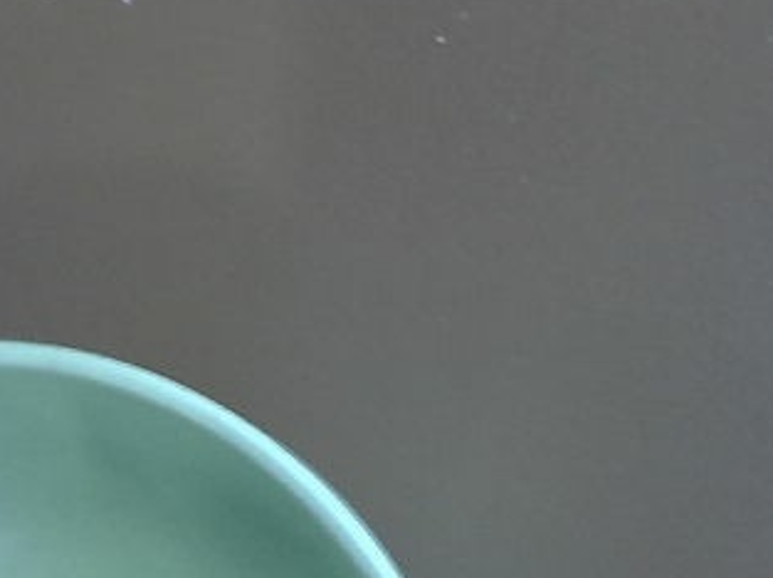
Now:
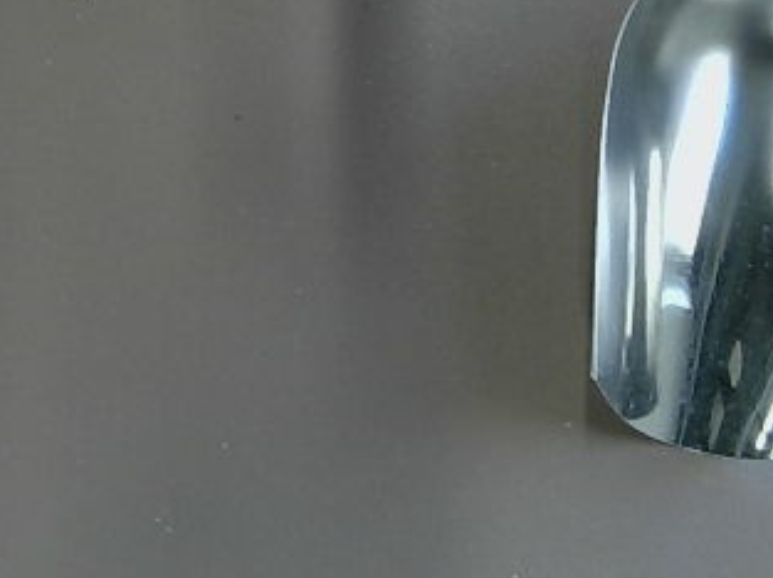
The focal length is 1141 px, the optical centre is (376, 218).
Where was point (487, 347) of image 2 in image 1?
out of view
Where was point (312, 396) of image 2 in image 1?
out of view
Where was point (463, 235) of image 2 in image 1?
out of view
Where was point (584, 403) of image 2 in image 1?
out of view
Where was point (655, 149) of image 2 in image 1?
out of view
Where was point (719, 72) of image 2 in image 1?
out of view
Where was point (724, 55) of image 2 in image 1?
out of view
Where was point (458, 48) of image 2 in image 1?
out of view
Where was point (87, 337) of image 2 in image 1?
out of view
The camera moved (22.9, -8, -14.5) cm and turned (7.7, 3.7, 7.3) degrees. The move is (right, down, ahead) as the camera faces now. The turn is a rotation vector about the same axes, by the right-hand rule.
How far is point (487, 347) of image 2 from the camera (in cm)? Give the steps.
Same point in image 1: out of view, so can't triangulate
Depth by eye: about 32.6 cm
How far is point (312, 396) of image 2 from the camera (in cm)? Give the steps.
Same point in image 1: out of view, so can't triangulate
Depth by eye: about 32.9 cm
